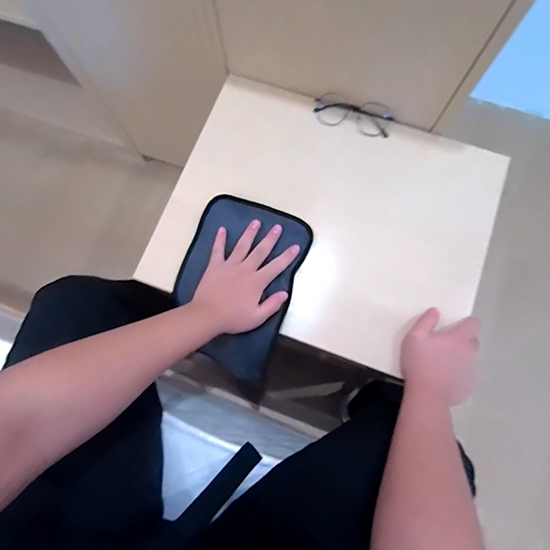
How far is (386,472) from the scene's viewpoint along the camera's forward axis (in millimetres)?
376

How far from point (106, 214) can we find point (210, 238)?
2.571ft

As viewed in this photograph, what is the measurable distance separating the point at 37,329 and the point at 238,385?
537 millimetres

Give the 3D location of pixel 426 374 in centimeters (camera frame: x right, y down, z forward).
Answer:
(19.1, 12.5, 44.4)

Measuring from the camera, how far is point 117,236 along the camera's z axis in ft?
3.803

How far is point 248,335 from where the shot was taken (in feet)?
1.679

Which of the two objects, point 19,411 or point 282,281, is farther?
point 282,281

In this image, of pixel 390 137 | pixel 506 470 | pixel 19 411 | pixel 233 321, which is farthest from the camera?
pixel 506 470

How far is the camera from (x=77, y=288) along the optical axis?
540mm

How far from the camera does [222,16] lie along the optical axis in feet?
1.765

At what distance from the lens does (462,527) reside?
305mm

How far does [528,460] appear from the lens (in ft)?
3.276

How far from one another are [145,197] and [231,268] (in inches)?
30.27

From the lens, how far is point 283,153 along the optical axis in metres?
0.628

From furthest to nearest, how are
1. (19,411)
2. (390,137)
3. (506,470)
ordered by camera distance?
(506,470)
(390,137)
(19,411)

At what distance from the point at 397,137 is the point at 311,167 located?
0.493 ft

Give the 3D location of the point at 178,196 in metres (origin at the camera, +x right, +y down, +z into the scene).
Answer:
(-0.157, -0.128, 0.575)

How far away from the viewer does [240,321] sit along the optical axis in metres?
0.489

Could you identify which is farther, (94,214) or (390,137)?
(94,214)

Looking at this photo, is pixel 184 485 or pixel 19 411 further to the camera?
pixel 184 485

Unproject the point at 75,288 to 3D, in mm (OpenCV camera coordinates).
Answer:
(-303, 21, 538)

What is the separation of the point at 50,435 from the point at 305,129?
1.832 ft

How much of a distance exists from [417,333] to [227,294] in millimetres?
271
